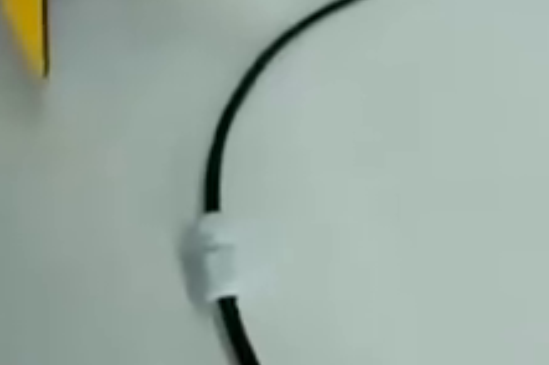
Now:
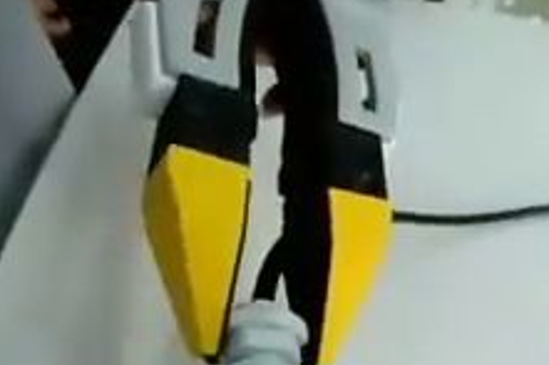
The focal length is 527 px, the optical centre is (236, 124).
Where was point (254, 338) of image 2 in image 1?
moved
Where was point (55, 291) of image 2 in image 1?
out of view
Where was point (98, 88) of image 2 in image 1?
out of view
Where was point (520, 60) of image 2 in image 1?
out of view
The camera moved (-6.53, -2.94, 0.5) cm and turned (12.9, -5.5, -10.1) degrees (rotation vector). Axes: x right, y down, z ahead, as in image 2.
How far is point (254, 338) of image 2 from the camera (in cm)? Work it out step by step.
In image 1: it moved, so can't triangulate
Depth ≈ 11.0 cm
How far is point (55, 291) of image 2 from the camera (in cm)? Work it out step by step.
In image 1: out of view, so can't triangulate
Depth ≈ 22.8 cm
